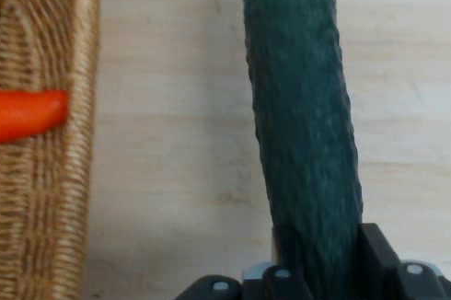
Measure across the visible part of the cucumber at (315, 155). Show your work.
True span ~ 3.4 cm
Opposite edges: (261, 163), (356, 150)
Span in pixels = sqrt((356 - 261)**2 + (163 - 150)**2) = 96 px
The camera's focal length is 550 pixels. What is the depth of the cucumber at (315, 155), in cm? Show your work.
Depth = focal length * true span / span in pixels = 550 * 3.4 / 96 = 19.5 cm
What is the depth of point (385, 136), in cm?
30.3
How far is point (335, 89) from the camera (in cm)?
19.8
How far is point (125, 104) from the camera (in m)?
0.305
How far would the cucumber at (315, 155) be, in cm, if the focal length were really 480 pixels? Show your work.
Depth = focal length * true span / span in pixels = 480 * 3.4 / 96 = 17.0 cm
